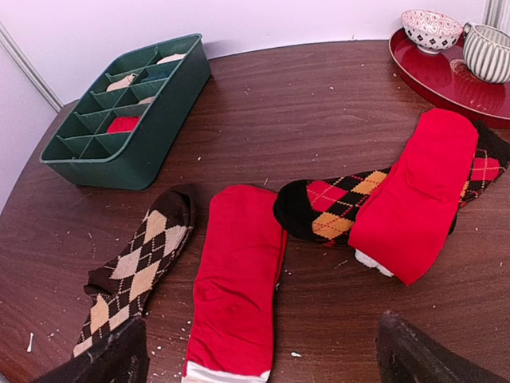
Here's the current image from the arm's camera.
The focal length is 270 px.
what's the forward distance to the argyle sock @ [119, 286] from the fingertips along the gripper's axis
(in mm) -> Roughly 143 mm ahead of the tips.
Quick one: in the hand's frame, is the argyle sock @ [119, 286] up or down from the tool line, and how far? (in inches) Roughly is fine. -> It's 5 in down in the gripper's frame.
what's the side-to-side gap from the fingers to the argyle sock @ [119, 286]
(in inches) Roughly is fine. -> About 6 in to the left.
